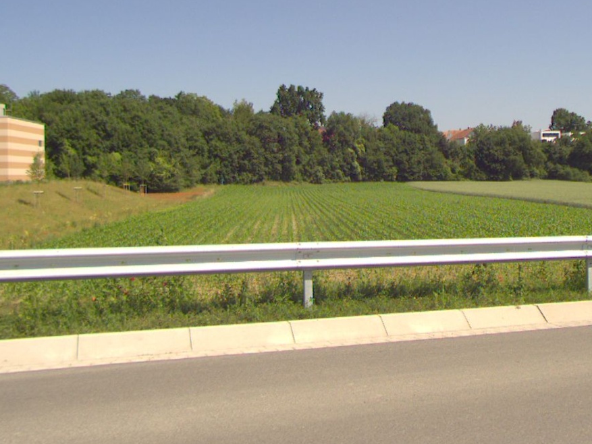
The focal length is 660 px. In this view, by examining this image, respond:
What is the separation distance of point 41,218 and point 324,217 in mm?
21093

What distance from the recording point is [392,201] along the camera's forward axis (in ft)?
244

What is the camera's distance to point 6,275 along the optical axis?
6755 mm

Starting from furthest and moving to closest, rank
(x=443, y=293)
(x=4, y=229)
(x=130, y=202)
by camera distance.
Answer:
(x=130, y=202), (x=4, y=229), (x=443, y=293)

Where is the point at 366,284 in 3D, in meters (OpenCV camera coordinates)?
(0.89, 0.73, 8.22)

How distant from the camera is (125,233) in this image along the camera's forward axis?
40.9 meters

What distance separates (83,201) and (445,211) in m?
34.1

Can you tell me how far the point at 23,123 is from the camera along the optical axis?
72859mm

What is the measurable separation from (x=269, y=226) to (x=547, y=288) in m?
40.8

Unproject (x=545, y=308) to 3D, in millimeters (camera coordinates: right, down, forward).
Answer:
(2928, 963, 7673)

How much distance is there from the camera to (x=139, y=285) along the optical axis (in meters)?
7.85

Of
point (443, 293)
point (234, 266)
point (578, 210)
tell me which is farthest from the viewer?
point (578, 210)

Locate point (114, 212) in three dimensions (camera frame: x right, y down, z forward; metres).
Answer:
(-15.27, -0.83, 57.74)

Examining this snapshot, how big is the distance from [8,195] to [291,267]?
2063 inches

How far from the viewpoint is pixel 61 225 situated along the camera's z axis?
49.1 metres

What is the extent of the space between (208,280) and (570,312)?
4398mm

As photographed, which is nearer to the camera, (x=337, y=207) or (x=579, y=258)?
(x=579, y=258)

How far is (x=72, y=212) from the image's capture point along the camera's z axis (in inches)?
2266

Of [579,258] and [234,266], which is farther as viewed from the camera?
[579,258]

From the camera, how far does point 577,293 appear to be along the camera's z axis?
8.58 meters

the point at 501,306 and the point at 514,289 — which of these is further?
the point at 514,289

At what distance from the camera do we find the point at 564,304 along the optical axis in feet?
25.5

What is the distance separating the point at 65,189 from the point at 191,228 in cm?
2947
